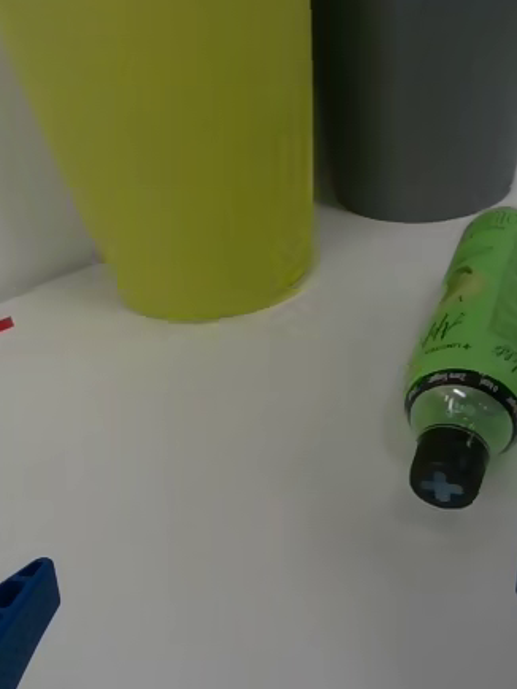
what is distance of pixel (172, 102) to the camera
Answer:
35.0 centimeters.
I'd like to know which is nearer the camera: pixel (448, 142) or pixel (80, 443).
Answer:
Pixel (80, 443).
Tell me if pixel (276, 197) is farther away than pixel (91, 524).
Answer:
Yep.
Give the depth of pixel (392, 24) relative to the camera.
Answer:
42.4 centimeters.
